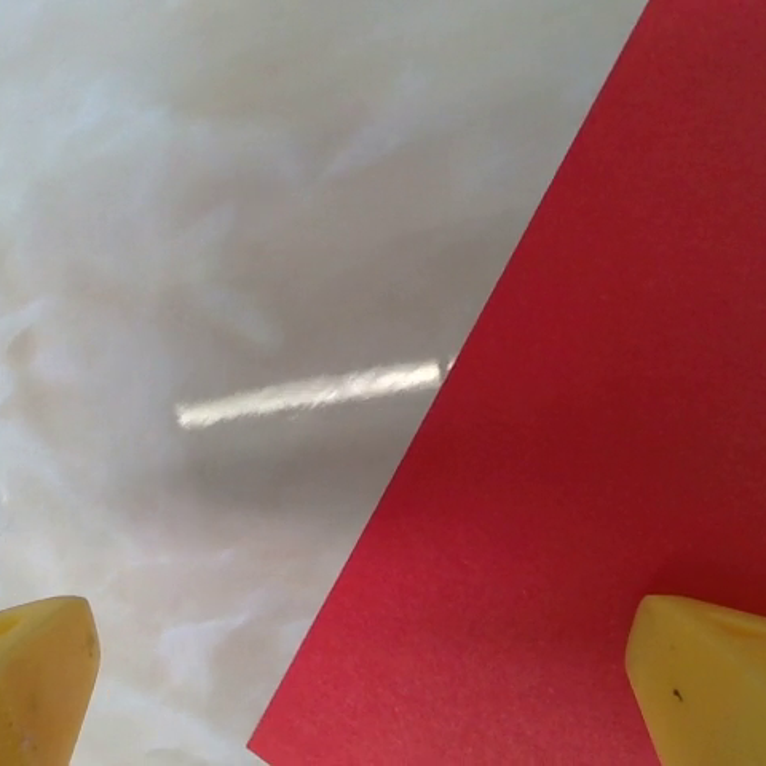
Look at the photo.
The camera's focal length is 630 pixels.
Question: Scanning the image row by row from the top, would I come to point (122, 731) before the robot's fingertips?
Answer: No.

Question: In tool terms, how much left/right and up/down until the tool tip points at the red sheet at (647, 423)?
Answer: You point straight at the red sheet at (647, 423) after moving 1.5 inches to the right and 1.2 inches up.

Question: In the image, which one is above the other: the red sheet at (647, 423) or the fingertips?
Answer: In the image, the red sheet at (647, 423) is above the fingertips.

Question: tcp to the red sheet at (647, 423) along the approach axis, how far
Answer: The along-axis distance from the fingertips to the red sheet at (647, 423) works out to 0.3 inches.

